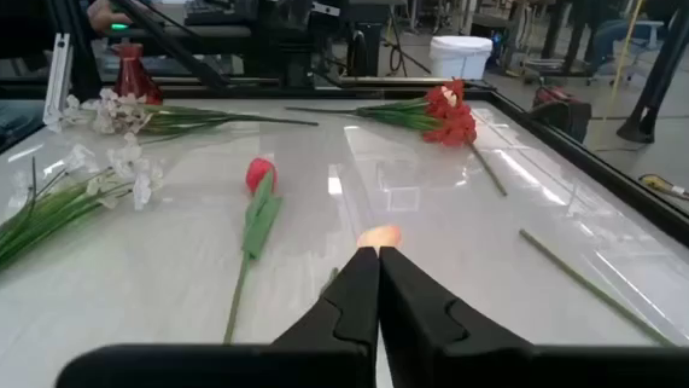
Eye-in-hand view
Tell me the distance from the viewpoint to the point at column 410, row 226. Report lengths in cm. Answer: The camera sees the point at column 410, row 226 at a depth of 37.5 centimeters.
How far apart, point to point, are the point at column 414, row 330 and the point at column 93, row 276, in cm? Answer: The actual distance between the point at column 414, row 330 and the point at column 93, row 276 is close to 31.0 centimeters.
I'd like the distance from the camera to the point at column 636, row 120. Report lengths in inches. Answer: From the viewpoint of this photo, the point at column 636, row 120 is 116.3 inches away.
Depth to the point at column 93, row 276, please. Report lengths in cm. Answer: The estimated depth of the point at column 93, row 276 from the camera is 29.7 centimeters.
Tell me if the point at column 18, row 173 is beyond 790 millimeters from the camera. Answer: Nope.
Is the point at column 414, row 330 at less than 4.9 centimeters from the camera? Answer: Nope.
